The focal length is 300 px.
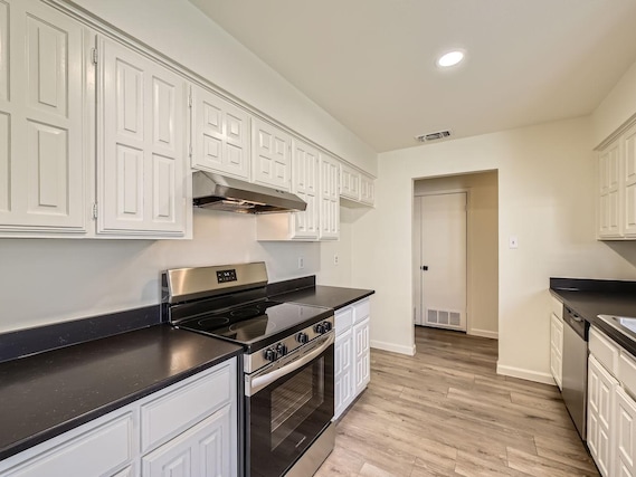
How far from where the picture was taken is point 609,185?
251cm

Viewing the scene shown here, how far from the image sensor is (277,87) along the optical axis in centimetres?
207

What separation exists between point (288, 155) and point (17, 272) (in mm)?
1622

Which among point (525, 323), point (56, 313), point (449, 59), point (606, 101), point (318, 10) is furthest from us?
point (525, 323)

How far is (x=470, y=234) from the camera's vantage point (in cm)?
442

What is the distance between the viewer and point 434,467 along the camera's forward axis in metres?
1.87

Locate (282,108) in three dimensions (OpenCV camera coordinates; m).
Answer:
(-0.26, -0.92, 2.10)

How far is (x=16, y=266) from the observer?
115cm

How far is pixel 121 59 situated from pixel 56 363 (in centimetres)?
124

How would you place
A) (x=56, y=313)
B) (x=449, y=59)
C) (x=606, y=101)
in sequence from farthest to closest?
1. (x=606, y=101)
2. (x=449, y=59)
3. (x=56, y=313)

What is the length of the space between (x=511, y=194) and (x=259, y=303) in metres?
2.78

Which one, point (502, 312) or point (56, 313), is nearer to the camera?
point (56, 313)

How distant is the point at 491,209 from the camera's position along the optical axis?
14.0 ft

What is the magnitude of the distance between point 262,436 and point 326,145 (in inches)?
86.7

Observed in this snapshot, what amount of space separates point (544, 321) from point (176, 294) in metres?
3.37

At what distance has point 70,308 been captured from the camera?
1.30 metres

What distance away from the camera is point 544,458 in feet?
6.41

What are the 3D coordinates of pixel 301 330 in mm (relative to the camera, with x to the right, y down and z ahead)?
(-98, 522, 1688)

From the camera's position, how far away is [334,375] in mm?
2122

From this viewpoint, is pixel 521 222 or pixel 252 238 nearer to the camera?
pixel 252 238

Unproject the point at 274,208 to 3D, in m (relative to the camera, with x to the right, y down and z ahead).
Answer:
(-0.31, -0.22, 2.11)

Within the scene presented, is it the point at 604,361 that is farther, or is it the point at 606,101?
the point at 606,101

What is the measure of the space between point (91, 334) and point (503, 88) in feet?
10.1
